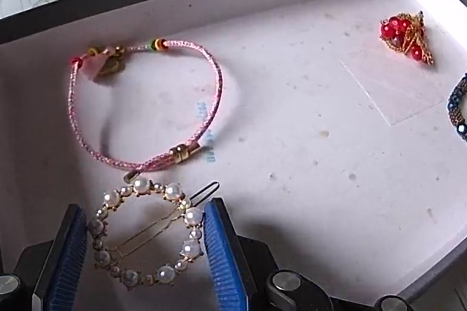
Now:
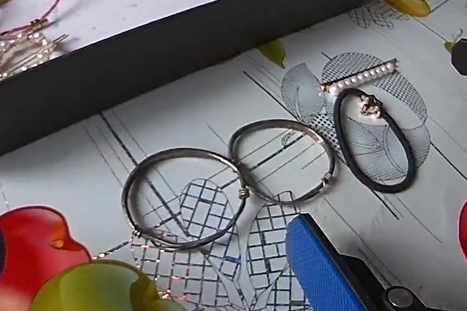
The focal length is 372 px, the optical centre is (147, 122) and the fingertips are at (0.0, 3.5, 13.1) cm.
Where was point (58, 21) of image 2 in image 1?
[213, 146]
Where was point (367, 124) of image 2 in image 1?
out of view
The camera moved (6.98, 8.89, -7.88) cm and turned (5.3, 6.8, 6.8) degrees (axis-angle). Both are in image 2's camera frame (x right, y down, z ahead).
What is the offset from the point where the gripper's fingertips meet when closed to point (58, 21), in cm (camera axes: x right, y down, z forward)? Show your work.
Match in image 1: (213, 146)
Lens distortion: small
Corrected for the turn = (213, 146) rotated by (-5.3, -6.8, -6.8) degrees = (173, 175)
Disparity in y = 175 − 21 = 154 px
Pixels from centre = 175 − 122 = 53 px
Depth = (focal length × move down − pixels from centre × move ahead) / disparity = (372 × 8.89 − 53 × (-7.88)) / 154 = (3307.08 − (-417.64)) / 154 = 3724.72 / 154 = 24.2 cm
Right of the camera ≈ -6.1 cm
Down from the camera ≈ -6.9 cm
Offset = (right, down, depth) − fingertips = (-6.1, -6.9, 24.2) − (0.0, 3.5, 13.1) = (-6.1, -10.4, 11.1) cm
Would the fingertips close on that exact spot? no
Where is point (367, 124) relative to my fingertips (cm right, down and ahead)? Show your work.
Match in image 1: out of view, so can't triangulate
Estimated depth ≈ 16.4 cm
Right of the camera ≈ 11.1 cm
Down from the camera ≈ 0.1 cm
Offset = (right, down, depth) − fingertips = (11.1, 0.1, 16.4) − (0.0, 3.5, 13.1) = (11.1, -3.4, 3.3) cm
Would the fingertips close on that exact spot? no
